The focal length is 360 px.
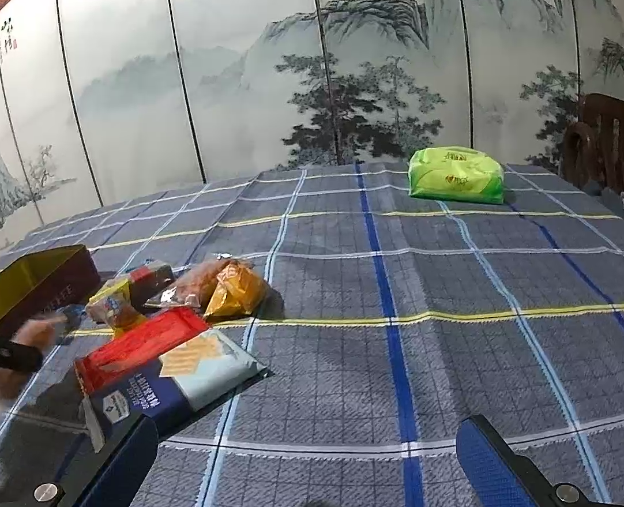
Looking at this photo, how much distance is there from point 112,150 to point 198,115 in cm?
39.6

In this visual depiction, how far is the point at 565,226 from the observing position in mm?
373

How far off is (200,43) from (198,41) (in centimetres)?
1.3

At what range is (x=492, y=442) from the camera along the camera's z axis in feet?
0.254

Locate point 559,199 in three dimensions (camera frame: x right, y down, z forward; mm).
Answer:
(387, -102, 460)

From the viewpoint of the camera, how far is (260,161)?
1.216 metres

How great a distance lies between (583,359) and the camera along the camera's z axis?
18.5cm

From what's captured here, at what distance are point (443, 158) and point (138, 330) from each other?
441 millimetres

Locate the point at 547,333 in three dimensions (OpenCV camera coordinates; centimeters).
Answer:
(17.2, 5.1, 21.4)

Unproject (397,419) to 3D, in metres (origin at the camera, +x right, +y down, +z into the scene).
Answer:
(0.047, 0.089, 0.174)

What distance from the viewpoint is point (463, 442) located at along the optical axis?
0.093 meters

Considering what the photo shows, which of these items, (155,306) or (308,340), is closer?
(308,340)

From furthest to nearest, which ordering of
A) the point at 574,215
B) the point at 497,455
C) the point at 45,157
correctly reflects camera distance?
the point at 45,157 → the point at 574,215 → the point at 497,455

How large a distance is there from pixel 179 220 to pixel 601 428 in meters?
0.578

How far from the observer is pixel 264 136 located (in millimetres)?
1174

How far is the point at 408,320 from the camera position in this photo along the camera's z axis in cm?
25.0

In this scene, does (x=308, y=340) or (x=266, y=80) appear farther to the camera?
(x=266, y=80)

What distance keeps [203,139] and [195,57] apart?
310 mm

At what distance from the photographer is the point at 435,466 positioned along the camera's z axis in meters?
0.144

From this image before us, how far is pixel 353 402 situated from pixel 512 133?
4.303 feet

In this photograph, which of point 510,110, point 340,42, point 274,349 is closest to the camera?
point 274,349

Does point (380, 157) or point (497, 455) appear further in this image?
point (380, 157)

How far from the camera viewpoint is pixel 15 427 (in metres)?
0.182
